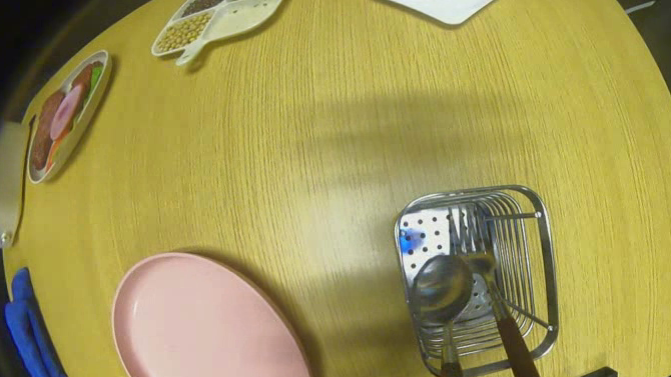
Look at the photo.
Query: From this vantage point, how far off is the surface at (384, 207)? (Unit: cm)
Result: 25.5
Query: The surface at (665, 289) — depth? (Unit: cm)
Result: 18.7
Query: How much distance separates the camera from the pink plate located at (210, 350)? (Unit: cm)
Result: 25.3
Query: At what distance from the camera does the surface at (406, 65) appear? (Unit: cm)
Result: 27.6
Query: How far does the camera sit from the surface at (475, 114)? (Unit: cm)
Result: 25.8
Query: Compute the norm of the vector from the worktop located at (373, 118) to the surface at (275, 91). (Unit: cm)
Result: 9.7
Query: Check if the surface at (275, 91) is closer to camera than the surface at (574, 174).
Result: no
